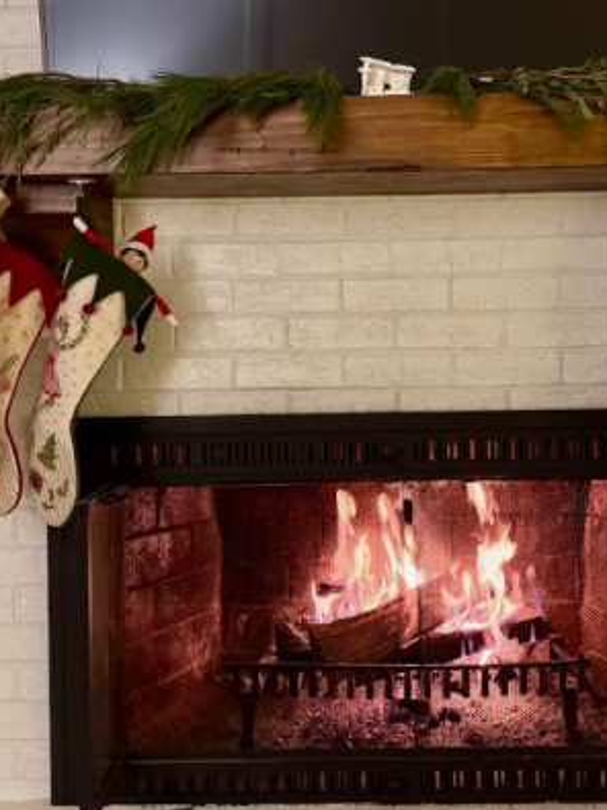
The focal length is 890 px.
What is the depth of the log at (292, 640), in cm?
198.3
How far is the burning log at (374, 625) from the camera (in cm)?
198.8
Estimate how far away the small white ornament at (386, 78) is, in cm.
164.7
